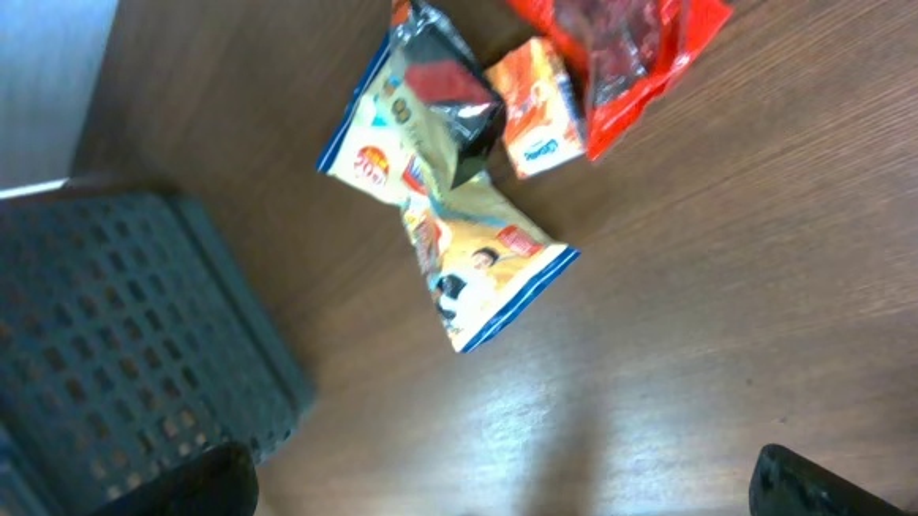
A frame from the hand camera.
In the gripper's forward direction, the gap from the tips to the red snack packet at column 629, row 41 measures 22.1 cm.
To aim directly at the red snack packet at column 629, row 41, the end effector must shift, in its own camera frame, up.
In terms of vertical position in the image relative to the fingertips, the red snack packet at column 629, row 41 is further up.
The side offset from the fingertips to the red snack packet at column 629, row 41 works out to 6.5 cm to the right.
